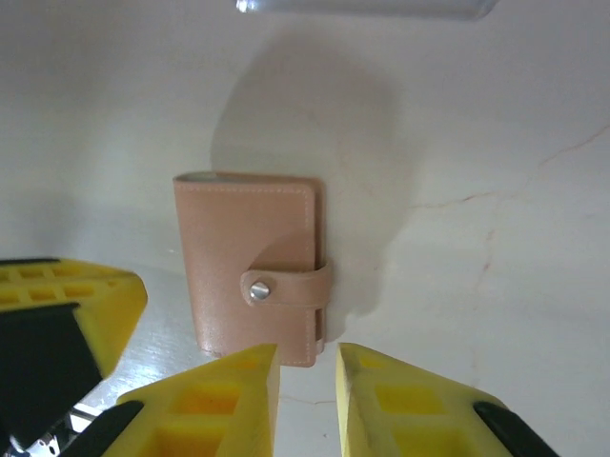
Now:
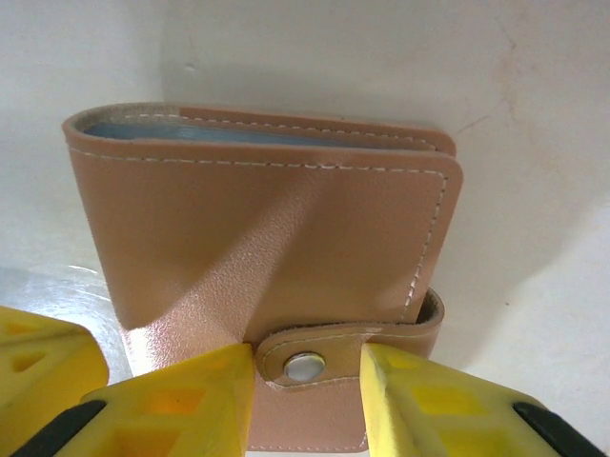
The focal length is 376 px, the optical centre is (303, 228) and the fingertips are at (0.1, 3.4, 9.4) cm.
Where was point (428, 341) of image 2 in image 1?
[325, 281]
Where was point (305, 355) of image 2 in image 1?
[259, 281]
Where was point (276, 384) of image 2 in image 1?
[247, 301]
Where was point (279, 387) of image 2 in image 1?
[248, 303]
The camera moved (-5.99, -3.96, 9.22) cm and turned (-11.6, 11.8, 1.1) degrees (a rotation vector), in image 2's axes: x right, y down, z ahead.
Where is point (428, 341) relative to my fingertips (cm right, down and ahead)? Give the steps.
In image 1: (325, 281)
Lens distortion: small
Corrected for the turn = (325, 281) rotated by (11.6, -11.8, -1.1) degrees = (247, 205)
Parallax in x = 247 - 428 = -181 px
Pixels from centre = 247 - 303 = -56 px
Depth = (focal length * move right - pixels from centre * move ahead) / parallax = (376 * (-5.99) - (-56) * 9.22) / (-181) = (-2252.24 - (-516.32)) / (-181) = -1735.92 / (-181) = 9.6 cm
Right of the camera = (x - centre x) * depth / focal length = (428 - 303) * 9.6 / 376 = 3.2 cm
Down from the camera = (y - centre y) * depth / focal length = (341 - 228) * 9.6 / 376 = 2.9 cm
Offset = (right, down, depth) - fingertips = (3.2, 2.9, 9.6) - (0.1, 3.4, 9.4) = (3.1, -0.5, 0.2) cm
Between the fingers? maybe
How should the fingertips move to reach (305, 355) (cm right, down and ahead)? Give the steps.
In image 1: (259, 281)
Lens distortion: small
Corrected for the turn = (259, 281) rotated by (11.6, -11.8, -1.1) degrees = (178, 207)
Parallax in y = 207 - 355 = -148 px
Pixels from centre = 207 - 228 = -21 px
Depth = (focal length * move down - pixels from centre * move ahead) / parallax = (376 * (-3.96) - (-21) * 9.22) / (-148) = (-1488.96 - (-193.62)) / (-148) = -1295.34 / (-148) = 8.8 cm
Right of the camera = (x - centre x) * depth / focal length = (305 - 303) * 8.8 / 376 = 0.0 cm
Down from the camera = (y - centre y) * depth / focal length = (355 - 228) * 8.8 / 376 = 3.0 cm
Offset = (right, down, depth) - fingertips = (0.0, 3.0, 8.8) - (0.1, 3.4, 9.4) = (-0.1, -0.4, -0.6) cm
Between the fingers? yes
